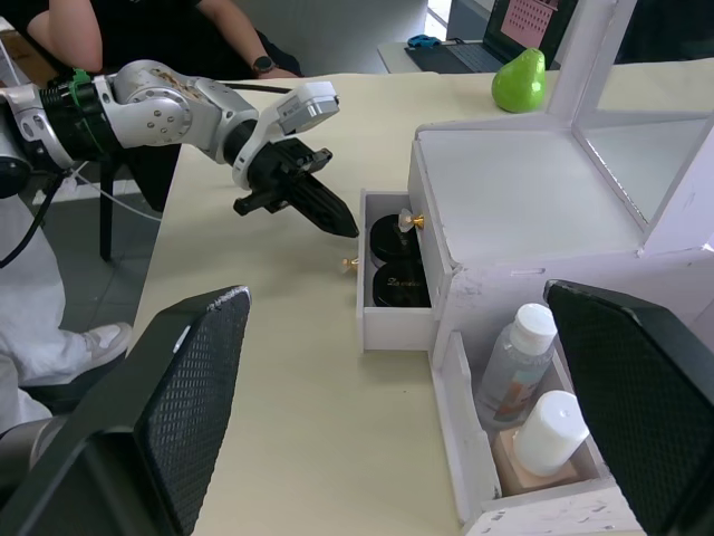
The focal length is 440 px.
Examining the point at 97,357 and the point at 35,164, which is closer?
the point at 35,164

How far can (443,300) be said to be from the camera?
0.262 metres

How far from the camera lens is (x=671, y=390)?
6.3cm

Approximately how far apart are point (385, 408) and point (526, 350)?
0.119 m

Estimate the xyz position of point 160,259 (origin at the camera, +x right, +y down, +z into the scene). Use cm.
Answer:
(-18.6, -0.4, 40.7)

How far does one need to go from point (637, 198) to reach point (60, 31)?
3.673 ft

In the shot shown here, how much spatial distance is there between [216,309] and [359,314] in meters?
0.214

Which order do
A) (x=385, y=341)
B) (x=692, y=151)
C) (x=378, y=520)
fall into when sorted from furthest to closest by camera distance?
(x=385, y=341) > (x=378, y=520) > (x=692, y=151)

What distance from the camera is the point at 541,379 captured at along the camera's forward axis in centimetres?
24.2

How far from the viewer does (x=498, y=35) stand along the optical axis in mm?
1040

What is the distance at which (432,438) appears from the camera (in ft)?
0.966

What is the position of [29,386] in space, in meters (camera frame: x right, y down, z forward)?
(-0.766, 0.286, 1.002)

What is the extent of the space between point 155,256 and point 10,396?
68.3cm

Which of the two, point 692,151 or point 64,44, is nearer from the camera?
point 692,151

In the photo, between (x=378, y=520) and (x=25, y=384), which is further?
(x=25, y=384)

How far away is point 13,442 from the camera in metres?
0.359

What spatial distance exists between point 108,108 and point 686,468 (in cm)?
38.5

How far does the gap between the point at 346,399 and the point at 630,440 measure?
25.5cm

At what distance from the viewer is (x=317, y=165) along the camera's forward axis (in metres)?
0.379

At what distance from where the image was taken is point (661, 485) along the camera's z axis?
0.066 m

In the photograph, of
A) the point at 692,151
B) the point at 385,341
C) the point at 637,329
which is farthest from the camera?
the point at 385,341

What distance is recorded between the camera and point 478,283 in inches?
9.58

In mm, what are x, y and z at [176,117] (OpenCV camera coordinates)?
(-145, -116, 346)
